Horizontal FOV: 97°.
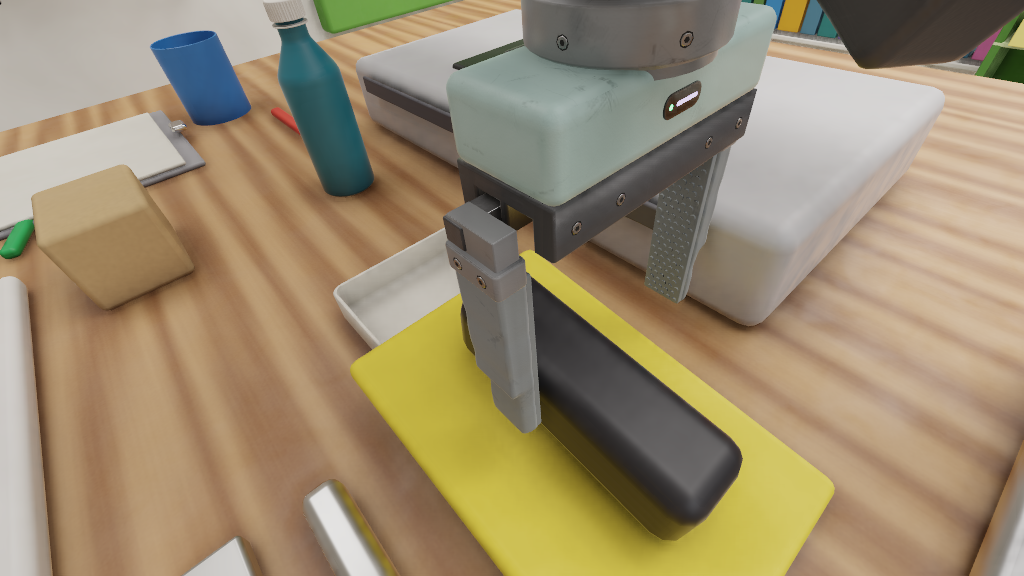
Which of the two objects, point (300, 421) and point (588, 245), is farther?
point (588, 245)

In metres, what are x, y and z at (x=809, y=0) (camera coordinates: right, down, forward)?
(1.765, -1.706, 2.707)

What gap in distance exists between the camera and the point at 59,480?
294 mm

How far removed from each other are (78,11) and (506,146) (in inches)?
82.88

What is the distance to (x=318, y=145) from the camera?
475mm

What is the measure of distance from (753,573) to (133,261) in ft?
1.671

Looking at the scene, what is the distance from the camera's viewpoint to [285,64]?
43.0 cm

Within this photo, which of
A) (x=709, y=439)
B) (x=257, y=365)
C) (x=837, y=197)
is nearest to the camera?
(x=709, y=439)

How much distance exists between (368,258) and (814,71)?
47.1 centimetres

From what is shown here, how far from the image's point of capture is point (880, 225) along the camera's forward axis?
0.410m

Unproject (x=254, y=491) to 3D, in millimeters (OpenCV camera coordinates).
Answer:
(-157, 124, 278)

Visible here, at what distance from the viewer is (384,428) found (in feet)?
0.992

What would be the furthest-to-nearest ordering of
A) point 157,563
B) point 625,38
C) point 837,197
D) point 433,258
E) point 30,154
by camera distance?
point 30,154 → point 433,258 → point 837,197 → point 157,563 → point 625,38

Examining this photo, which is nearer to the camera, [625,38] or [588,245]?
[625,38]

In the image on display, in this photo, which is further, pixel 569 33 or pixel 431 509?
pixel 431 509

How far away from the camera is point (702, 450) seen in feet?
0.656

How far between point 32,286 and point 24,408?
0.203 m

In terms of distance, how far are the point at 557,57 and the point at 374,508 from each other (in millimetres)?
254

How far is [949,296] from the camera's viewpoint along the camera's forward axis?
344 mm

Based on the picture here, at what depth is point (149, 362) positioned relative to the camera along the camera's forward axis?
36.2 centimetres

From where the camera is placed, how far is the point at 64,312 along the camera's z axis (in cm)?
41.5

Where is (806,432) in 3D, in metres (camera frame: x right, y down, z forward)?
(0.179, 0.088, 0.277)

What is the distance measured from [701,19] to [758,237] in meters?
0.203
